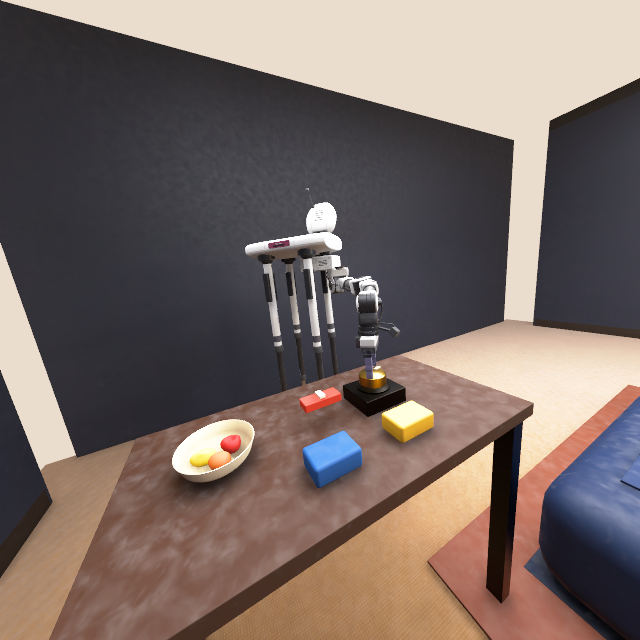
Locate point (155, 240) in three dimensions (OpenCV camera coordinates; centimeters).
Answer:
(-131.9, -63.7, 187.1)

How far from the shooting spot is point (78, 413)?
5.913 ft

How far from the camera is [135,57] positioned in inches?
66.09

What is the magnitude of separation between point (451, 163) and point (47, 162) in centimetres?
413.7

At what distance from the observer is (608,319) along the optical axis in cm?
317.5

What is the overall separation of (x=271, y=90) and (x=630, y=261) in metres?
4.608

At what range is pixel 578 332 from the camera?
3.406 metres

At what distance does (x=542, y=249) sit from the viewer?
3.653m

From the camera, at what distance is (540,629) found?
76.3 cm

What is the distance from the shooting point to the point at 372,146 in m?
2.631

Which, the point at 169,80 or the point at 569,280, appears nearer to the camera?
the point at 169,80

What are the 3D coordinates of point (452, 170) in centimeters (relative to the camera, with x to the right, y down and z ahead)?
(183.8, -207.4, 323.8)

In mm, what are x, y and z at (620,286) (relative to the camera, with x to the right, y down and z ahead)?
(3906, -435, 3034)

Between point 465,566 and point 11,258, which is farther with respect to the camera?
point 11,258

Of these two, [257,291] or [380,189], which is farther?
[380,189]

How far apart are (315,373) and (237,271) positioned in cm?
138.9

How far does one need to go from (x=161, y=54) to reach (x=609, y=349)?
5259mm

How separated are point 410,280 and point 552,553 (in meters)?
2.731

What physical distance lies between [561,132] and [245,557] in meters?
5.430

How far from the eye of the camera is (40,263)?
160.6cm

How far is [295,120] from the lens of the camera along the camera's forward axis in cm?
222.5

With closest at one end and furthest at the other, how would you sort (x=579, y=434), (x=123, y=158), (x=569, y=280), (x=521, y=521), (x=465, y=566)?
(x=465, y=566), (x=521, y=521), (x=579, y=434), (x=123, y=158), (x=569, y=280)

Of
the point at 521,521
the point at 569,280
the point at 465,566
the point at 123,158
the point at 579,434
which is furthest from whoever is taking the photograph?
the point at 569,280
